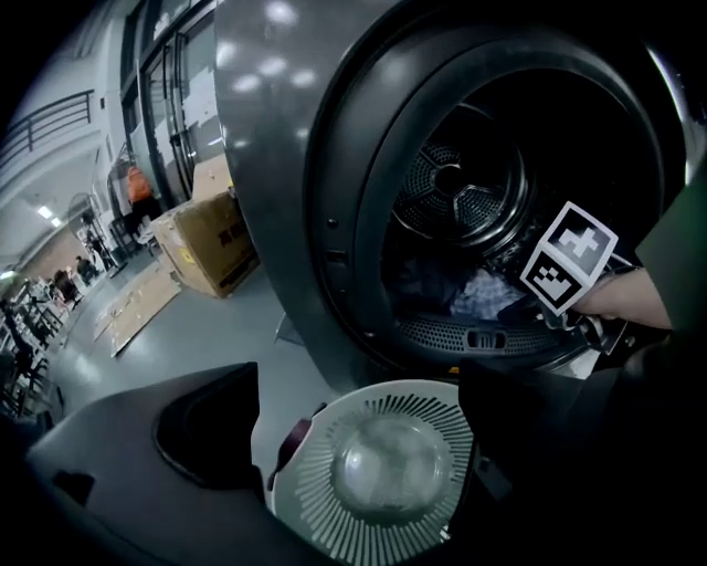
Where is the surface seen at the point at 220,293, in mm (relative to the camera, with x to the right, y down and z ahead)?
(-714, 58, 725)

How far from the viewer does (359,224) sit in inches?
4.52

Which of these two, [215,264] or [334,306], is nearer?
[334,306]

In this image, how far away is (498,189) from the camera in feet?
1.31

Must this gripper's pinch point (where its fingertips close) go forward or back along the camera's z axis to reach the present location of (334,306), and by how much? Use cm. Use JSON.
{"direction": "forward", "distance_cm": 6.6}

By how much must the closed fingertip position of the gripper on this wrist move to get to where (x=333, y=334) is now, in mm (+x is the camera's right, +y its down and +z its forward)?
(-40, 13, 96)

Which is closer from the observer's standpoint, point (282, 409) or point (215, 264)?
point (282, 409)

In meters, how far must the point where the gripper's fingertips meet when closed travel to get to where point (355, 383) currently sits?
0.28

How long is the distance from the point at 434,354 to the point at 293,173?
0.27 metres

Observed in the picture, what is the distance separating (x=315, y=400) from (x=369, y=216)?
0.53m

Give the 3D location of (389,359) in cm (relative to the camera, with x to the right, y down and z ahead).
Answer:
(4.8, 11.8, 23.9)

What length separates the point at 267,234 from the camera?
130 mm

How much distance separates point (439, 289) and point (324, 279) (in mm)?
238

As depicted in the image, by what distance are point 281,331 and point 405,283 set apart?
0.52 meters

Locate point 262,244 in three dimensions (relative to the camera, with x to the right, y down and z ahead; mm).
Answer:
(-87, -34, 139)

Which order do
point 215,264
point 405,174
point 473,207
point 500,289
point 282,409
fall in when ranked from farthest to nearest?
1. point 215,264
2. point 473,207
3. point 282,409
4. point 500,289
5. point 405,174

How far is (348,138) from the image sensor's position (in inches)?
3.12

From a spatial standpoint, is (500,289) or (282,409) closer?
(500,289)

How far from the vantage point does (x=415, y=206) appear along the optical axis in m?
0.51

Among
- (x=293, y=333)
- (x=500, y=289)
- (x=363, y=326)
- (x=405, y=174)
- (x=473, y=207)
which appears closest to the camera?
(x=405, y=174)

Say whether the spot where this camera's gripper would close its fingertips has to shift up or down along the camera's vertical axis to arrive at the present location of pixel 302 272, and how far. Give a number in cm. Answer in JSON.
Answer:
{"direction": "up", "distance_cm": 6.2}

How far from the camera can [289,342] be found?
58.0 centimetres

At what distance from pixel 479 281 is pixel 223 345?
2.962 ft

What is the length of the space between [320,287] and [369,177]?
0.340 ft

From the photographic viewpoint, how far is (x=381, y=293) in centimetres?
15.9

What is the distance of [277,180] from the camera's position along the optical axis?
0.10m

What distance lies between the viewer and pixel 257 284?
2.730 feet
